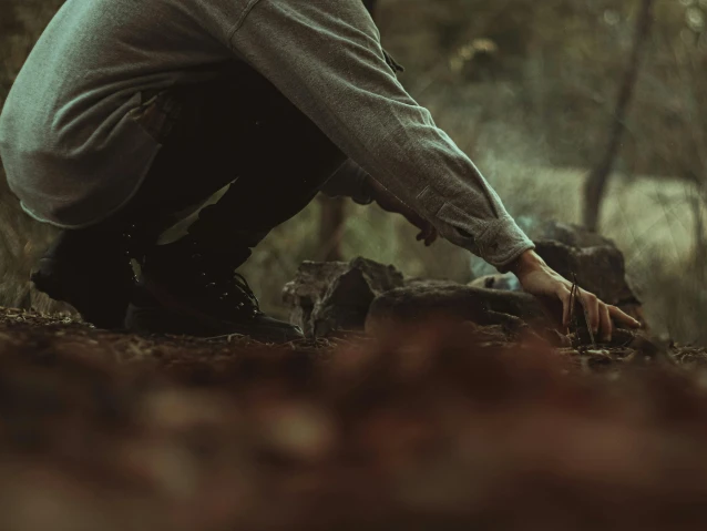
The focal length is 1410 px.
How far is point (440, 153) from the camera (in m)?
2.061
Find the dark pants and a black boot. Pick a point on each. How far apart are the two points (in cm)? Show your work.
Dark pants: at (224, 156), depth ≈ 237.6 cm
Black boot: at (201, 296), depth ≈ 246.1 cm
Difference in the image plane ≈ 24.2 cm
Depth difference = 246.1 − 237.6 = 8.5 cm
Distance = √(difference in the image plane² + depth difference²) = √(24.2² + 8.5²) = 25.6 cm
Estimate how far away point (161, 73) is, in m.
2.269
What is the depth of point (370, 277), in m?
2.745
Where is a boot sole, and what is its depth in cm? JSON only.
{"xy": [194, 320], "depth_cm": 246.3}
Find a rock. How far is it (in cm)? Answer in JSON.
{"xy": [457, 308], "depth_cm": 242.6}
